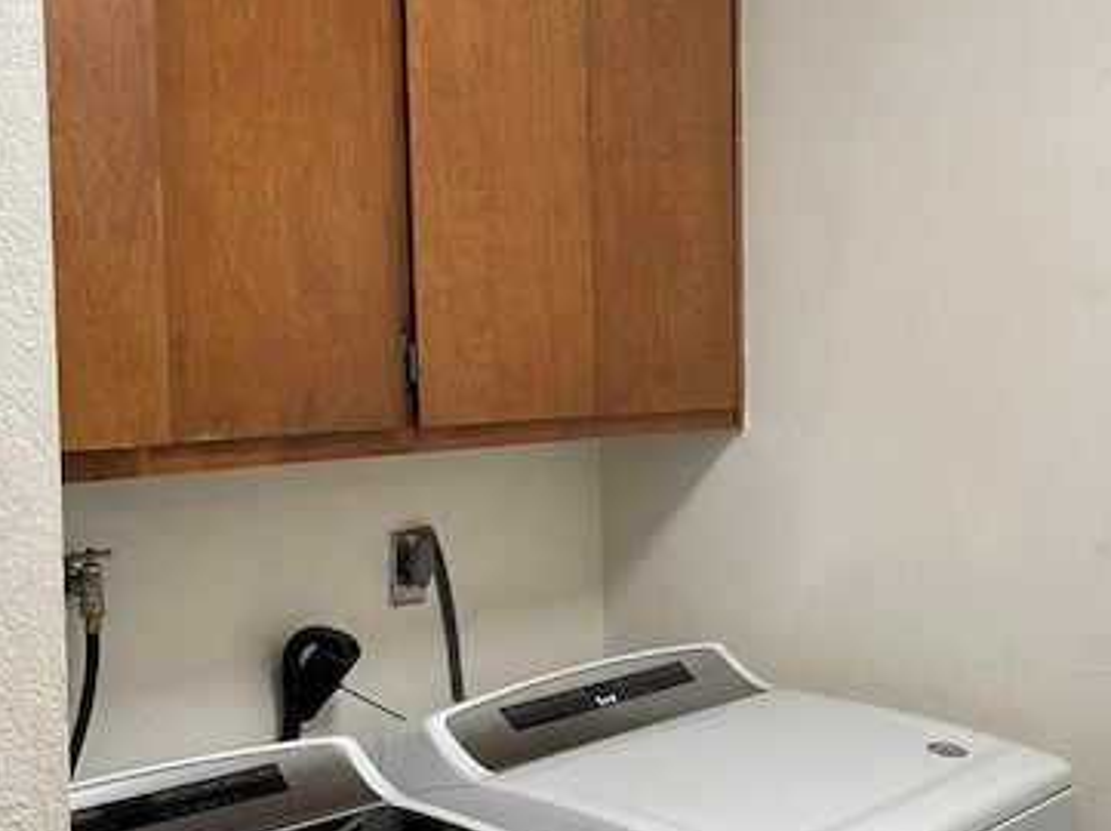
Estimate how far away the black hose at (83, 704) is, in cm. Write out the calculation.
Edges: (94, 629), (74, 775)
Real size ~ 17.5 cm
Apparent size = sqrt((94 - 74)**2 + (775 - 629)**2) = 147 px
Focal length ~ 1350 px
Depth = focal length * real size / apparent size = 1350 * 17.5 / 147 = 160.7 cm
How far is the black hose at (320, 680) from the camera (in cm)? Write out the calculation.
Edges: (348, 632), (280, 740)
Real size ~ 17.2 cm
Apparent size = sqrt((348 - 280)**2 + (740 - 632)**2) = 128 px
Depth = focal length * real size / apparent size = 1350 * 17.2 / 128 = 181.4 cm
